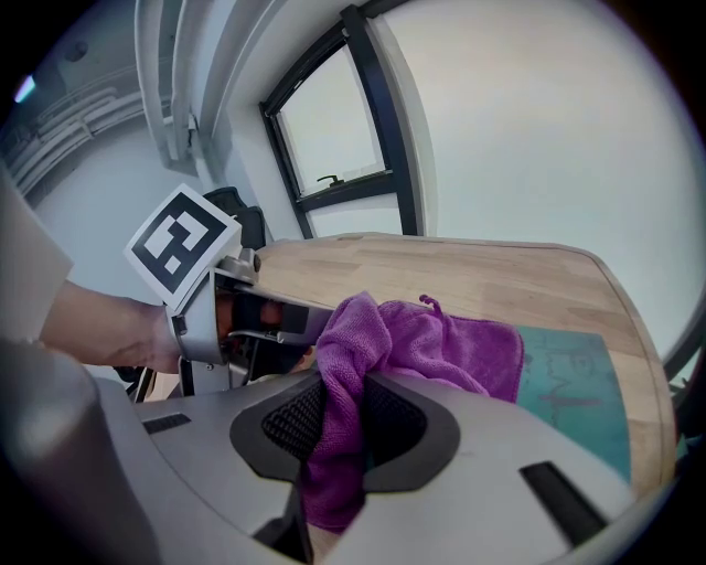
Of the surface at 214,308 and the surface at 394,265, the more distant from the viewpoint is the surface at 394,265.
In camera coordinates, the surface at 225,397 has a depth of 5.2 cm.
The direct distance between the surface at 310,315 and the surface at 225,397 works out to 6.7 cm.
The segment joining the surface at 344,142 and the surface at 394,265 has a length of 84.1 cm.
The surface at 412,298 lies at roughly 22.8 cm from the camera.
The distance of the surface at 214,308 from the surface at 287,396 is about 5.8 cm.
